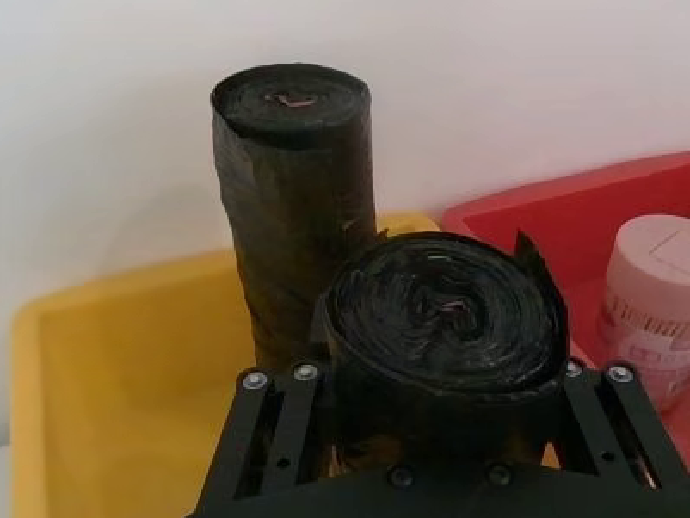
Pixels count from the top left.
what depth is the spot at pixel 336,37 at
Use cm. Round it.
27 centimeters.
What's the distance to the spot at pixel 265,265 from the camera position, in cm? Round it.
Maybe 22 centimeters.
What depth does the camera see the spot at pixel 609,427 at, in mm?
The spot at pixel 609,427 sits about 138 millimeters away.
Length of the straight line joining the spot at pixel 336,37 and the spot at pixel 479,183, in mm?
Around 111 millimeters.
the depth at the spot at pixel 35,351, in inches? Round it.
Close to 10 inches.
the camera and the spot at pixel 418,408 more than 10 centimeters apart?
yep
